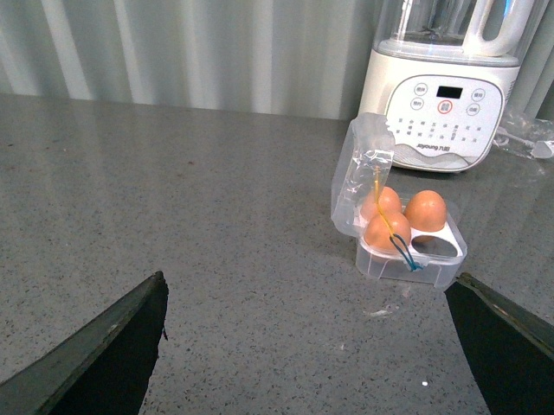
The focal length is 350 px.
1. Which way, and how far, should the hand shift sideways to be centered on the egg seen at <376, 235>? Use cm. Tell me briefly.
8.3 cm to the right.
2. How far should the end effector advance along its axis to be level with the egg seen at <376, 235>? Use cm. Tell me briefly.
Estimated 18.8 cm.
